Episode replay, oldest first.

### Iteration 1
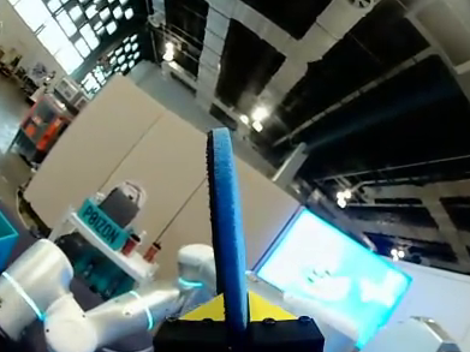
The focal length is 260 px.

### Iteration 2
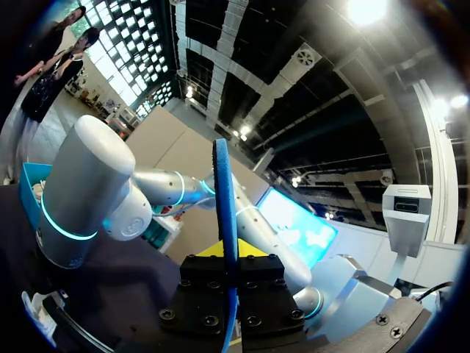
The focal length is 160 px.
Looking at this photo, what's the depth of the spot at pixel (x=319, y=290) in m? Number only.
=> 0.36
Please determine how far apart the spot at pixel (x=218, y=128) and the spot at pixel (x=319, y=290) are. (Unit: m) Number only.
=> 8.49
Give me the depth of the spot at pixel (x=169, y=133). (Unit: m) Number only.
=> 2.26
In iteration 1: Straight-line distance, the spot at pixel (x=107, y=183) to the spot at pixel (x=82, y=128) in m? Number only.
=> 0.69
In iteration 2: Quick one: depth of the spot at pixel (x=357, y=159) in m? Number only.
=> 4.22
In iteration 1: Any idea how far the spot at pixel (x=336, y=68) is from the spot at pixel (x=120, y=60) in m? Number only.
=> 6.24
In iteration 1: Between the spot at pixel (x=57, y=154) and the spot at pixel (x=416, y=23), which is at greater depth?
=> spot at pixel (x=416, y=23)
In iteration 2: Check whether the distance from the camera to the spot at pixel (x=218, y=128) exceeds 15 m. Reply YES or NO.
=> NO
